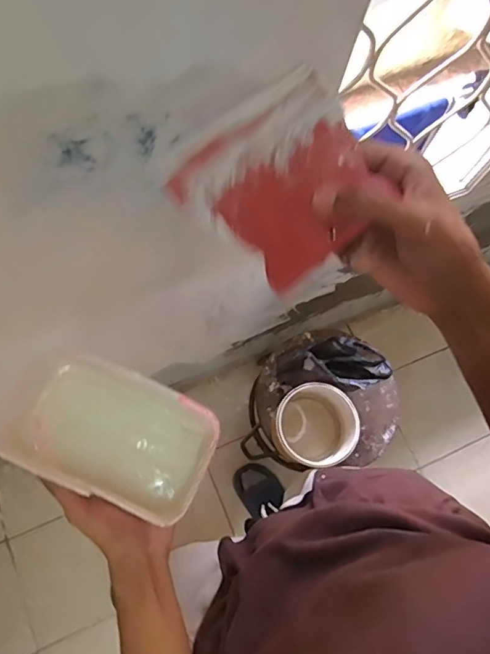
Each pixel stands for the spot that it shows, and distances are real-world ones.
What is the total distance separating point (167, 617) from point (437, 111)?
118.0cm

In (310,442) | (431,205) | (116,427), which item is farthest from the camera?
(310,442)

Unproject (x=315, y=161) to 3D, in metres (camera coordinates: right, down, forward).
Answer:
(0.044, -0.103, 0.302)

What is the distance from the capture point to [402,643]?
31.5cm

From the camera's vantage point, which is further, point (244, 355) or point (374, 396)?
point (244, 355)

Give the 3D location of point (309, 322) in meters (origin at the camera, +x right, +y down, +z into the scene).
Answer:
(0.191, -0.015, 1.456)

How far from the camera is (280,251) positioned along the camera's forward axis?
0.29m

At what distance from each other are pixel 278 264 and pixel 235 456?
1265 millimetres

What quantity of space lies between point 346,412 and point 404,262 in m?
0.70

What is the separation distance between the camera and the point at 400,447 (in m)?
1.58

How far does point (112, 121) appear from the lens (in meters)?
0.40

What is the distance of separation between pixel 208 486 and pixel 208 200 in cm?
130.0

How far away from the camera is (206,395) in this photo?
1.51 m

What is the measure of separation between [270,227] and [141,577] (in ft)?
1.13

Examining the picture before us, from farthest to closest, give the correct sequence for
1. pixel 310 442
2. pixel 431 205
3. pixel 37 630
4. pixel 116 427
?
pixel 37 630 > pixel 310 442 > pixel 116 427 > pixel 431 205

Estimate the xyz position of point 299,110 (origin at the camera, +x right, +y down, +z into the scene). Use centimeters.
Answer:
(3.5, -13.9, 30.9)

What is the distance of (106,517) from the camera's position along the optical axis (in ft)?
1.49

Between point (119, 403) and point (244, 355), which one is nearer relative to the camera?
point (119, 403)

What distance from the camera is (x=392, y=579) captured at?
0.38 metres

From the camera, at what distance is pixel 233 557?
0.53m

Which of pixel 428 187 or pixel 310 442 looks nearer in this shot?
pixel 428 187

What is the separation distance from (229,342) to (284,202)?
1016mm

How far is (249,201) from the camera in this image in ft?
0.97
